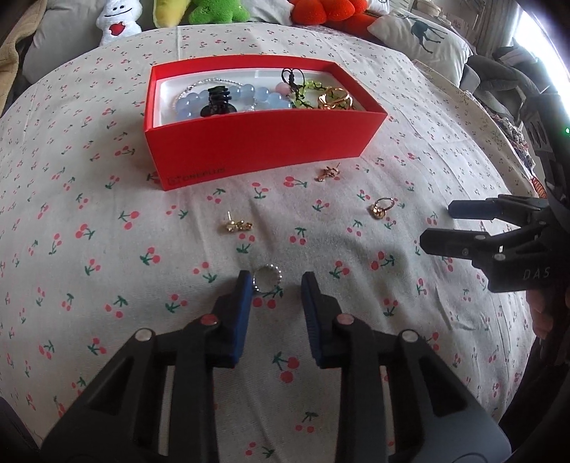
1. Tell me: the spot at (295, 205) or the spot at (253, 347), which is nearer the camera?
a) the spot at (295, 205)
b) the spot at (253, 347)
b)
2. the spot at (351, 50) vs the spot at (346, 229), which is further away
a) the spot at (351, 50)
b) the spot at (346, 229)
a)
3. Would the spot at (173, 181) be farther from the viewpoint than the spot at (237, 83)?
a) No
b) Yes
a)
4. Distance between the spot at (351, 50) and the spot at (423, 112) please
a) 67cm
b) 23cm
c) 39cm
d) 13cm
b)
5. Camera-to-spot at (423, 112) range?
a) 19cm
b) 12cm
c) 30cm
d) 48cm
c)
6. Based on this photo, what's the distance between the spot at (173, 181) and the spot at (253, 347)?
a) 4cm
b) 11cm
c) 8cm
d) 6cm
b)
7. How far is the spot at (346, 229) from the spot at (237, 83)?
a) 9cm
b) 15cm
b)
